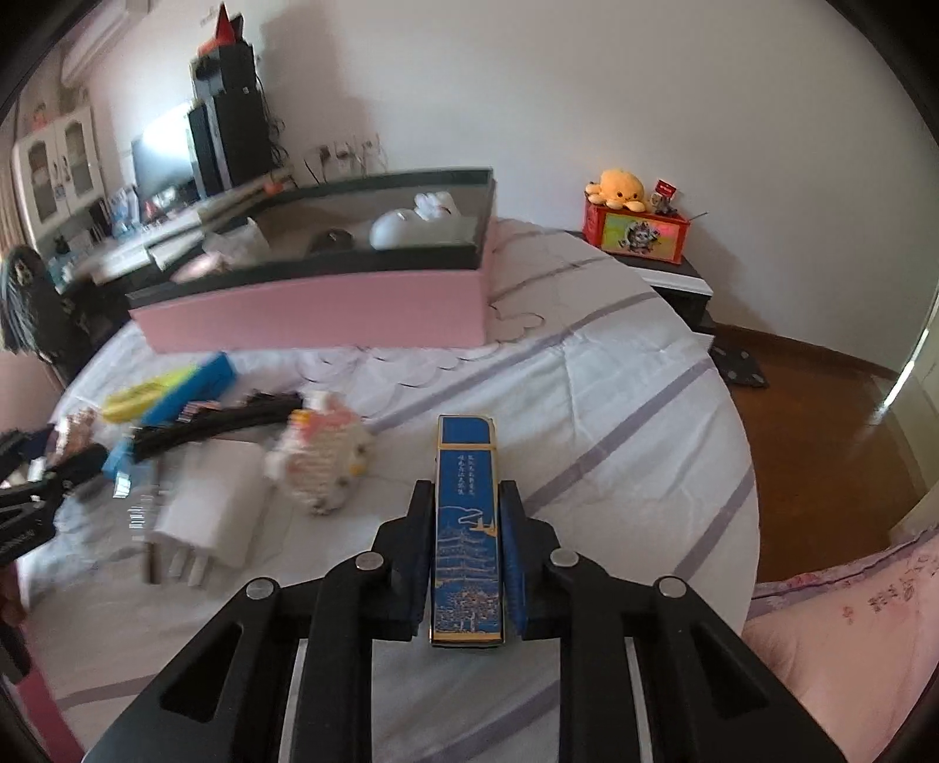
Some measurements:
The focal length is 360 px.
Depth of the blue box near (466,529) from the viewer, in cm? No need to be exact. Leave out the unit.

9

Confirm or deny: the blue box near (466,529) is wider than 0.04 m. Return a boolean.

False

